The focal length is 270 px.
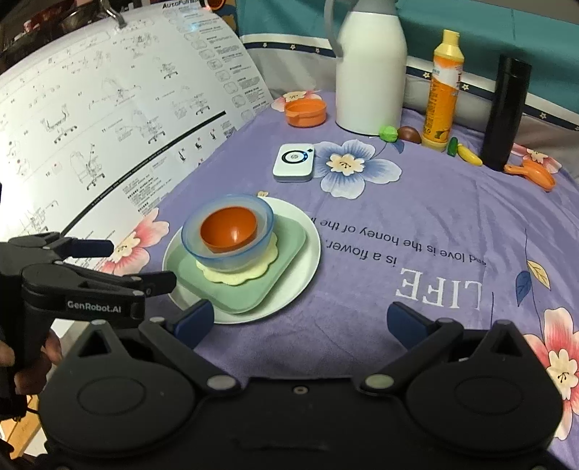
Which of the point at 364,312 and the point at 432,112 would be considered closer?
the point at 364,312

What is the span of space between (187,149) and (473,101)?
2.028 ft

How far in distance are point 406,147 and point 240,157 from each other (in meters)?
0.32

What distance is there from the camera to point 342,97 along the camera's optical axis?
486mm

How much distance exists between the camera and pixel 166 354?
64mm

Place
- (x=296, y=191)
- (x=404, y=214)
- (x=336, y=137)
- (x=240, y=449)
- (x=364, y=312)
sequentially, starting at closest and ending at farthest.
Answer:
(x=240, y=449), (x=364, y=312), (x=404, y=214), (x=296, y=191), (x=336, y=137)

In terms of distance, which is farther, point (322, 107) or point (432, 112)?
point (322, 107)

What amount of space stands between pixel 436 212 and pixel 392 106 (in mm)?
253

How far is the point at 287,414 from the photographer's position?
0.152 ft

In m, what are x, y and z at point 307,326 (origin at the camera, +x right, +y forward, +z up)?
(0.008, 0.257, -0.087)

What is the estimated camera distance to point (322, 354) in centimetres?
23.6

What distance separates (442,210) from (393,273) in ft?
0.47

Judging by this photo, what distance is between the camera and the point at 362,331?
248mm

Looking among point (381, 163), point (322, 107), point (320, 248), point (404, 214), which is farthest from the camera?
point (322, 107)

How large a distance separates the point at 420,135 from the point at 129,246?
23.14 inches

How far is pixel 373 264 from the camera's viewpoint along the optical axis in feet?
0.98

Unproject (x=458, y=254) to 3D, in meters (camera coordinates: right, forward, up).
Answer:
(0.200, 0.296, -0.020)

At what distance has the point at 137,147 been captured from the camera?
0.42 meters

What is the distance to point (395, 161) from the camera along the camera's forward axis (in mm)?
439

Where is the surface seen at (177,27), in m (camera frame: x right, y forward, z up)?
(-0.324, 0.491, 0.559)

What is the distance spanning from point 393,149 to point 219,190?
32.4 centimetres

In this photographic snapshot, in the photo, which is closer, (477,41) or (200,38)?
(477,41)

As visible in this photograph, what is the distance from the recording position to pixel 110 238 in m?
0.38
